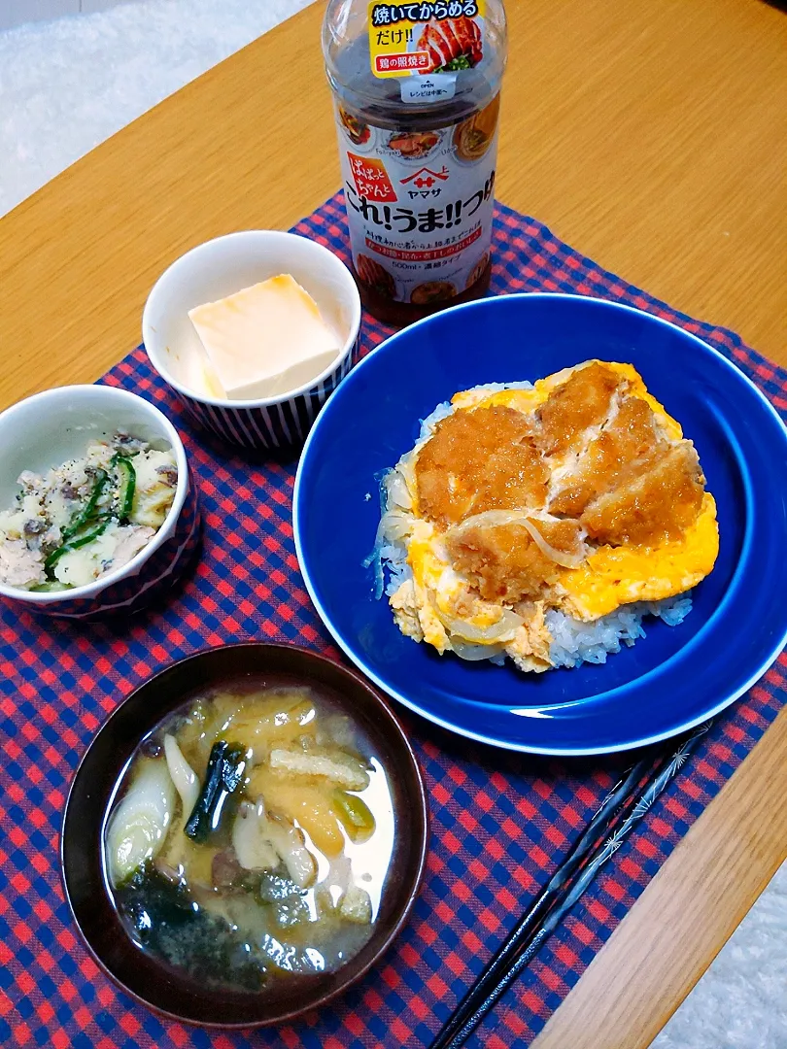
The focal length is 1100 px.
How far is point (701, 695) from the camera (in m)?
0.390
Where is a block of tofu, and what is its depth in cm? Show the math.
Location: (265, 339)
Endpoints: (200, 339), (338, 339)
Apparent size = 338 − 200 = 138 px
Real size ≈ 5.6 cm
Distance from the camera = focal length × real size ÷ apparent size = 1100 × 5.6 ÷ 138 = 44.6 cm
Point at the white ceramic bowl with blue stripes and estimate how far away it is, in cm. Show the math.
Location: (225, 280)
Endpoints: (225, 440), (270, 230)
Apparent size = √((270 − 225)² + (440 − 230)²) = 215 px
Real size ≈ 8.9 cm
Distance from the camera = focal length × real size ÷ apparent size = 1100 × 8.9 ÷ 215 = 45.5 cm
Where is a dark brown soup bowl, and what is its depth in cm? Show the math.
Location: (102, 791)
Endpoints: (133, 996), (338, 665)
Apparent size = √((338 − 133)² + (996 − 665)²) = 389 px
Real size ≈ 13.0 cm
Distance from the camera = focal length × real size ÷ apparent size = 1100 × 13.0 ÷ 389 = 36.8 cm
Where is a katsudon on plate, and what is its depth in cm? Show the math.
Location: (546, 521)
Endpoints: (379, 580), (700, 463)
Apparent size = √((700 − 379)² + (580 − 463)²) = 342 px
Real size ≈ 12.9 cm
Distance from the camera = focal length × real size ÷ apparent size = 1100 × 12.9 ÷ 342 = 41.5 cm
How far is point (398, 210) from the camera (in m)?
0.430
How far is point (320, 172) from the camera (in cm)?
54.1
